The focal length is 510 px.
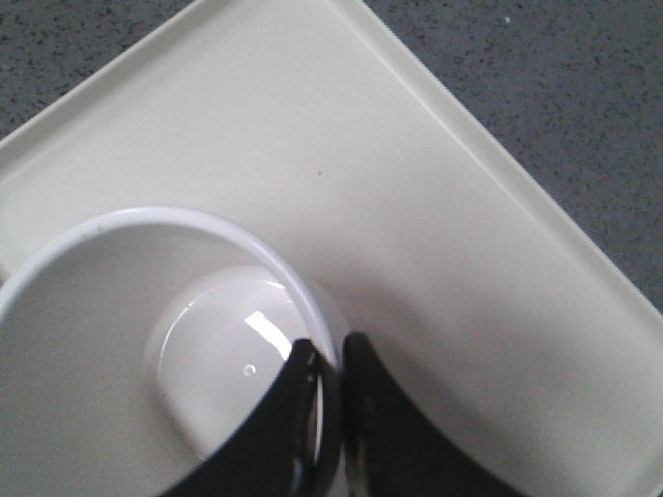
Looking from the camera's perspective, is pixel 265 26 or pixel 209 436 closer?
pixel 209 436

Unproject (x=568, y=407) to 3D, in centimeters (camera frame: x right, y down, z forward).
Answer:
(11.0, 7.9, 23.7)

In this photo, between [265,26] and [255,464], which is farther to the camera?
[265,26]

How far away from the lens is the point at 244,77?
254 millimetres

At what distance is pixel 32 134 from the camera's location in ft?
0.762

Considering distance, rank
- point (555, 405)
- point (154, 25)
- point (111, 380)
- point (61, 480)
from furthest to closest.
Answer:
point (154, 25) → point (555, 405) → point (111, 380) → point (61, 480)

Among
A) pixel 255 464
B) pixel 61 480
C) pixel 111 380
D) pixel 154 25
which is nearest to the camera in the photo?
pixel 255 464

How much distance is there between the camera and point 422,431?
0.250 feet

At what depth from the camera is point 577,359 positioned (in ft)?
0.790

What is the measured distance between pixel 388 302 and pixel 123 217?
0.143 m

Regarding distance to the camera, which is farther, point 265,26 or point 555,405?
point 265,26

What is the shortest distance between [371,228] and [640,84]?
0.167 metres

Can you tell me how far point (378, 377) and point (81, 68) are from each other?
0.230 metres

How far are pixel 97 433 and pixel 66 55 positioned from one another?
0.185 metres

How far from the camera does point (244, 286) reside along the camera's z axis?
0.588ft

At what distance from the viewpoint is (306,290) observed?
0.117 meters

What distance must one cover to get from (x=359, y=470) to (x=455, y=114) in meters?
0.215

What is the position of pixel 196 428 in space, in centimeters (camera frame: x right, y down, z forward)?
(-4.6, 6.7, 17.9)

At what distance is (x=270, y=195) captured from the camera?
0.245 metres

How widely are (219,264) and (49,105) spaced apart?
0.143 metres

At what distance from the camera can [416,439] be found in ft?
0.241

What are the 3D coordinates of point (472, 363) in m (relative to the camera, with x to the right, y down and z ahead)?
(0.067, 0.059, 0.237)

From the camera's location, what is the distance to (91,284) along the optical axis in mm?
146
